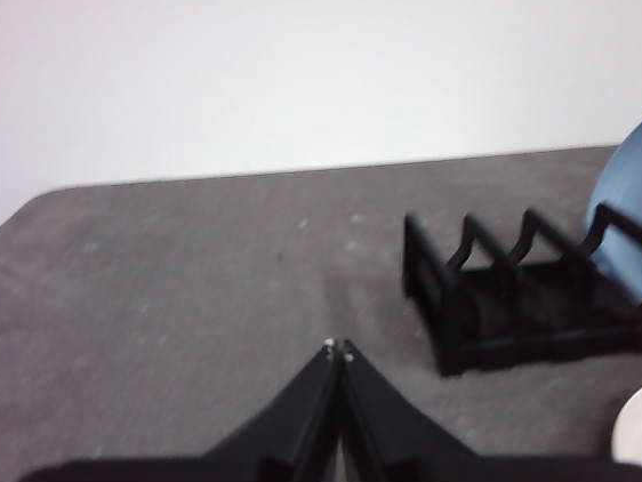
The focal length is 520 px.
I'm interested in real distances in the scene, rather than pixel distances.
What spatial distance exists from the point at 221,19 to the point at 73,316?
0.437 metres

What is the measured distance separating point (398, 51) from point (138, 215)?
415 millimetres

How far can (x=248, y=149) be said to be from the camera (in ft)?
2.541

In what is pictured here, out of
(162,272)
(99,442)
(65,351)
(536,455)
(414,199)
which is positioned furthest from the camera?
(414,199)

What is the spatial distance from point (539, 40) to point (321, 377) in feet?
2.533

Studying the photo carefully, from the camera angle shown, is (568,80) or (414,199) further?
(568,80)

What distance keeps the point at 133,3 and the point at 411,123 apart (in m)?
0.408

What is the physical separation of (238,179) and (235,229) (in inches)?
6.77

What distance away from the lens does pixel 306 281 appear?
1.616 ft

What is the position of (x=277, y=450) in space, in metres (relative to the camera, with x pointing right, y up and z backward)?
(-0.007, -0.032, -0.079)

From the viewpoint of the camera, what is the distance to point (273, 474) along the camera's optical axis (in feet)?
0.200

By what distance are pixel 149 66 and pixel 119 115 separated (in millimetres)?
81

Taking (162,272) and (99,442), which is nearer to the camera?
(99,442)

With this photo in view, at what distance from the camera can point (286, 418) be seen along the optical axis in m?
0.089

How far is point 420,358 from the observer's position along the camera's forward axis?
0.386 metres

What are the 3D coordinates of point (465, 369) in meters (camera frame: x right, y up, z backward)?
(0.104, -0.092, -0.368)

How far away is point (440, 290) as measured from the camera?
349 millimetres

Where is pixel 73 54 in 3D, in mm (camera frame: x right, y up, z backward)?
(-323, 244, -700)

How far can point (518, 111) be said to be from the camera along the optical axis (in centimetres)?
78.4

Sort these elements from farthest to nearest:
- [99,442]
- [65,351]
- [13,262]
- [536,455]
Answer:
[13,262] > [65,351] > [99,442] > [536,455]

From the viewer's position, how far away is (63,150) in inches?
29.55

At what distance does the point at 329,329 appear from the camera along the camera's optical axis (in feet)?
1.388

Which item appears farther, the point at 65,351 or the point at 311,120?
the point at 311,120
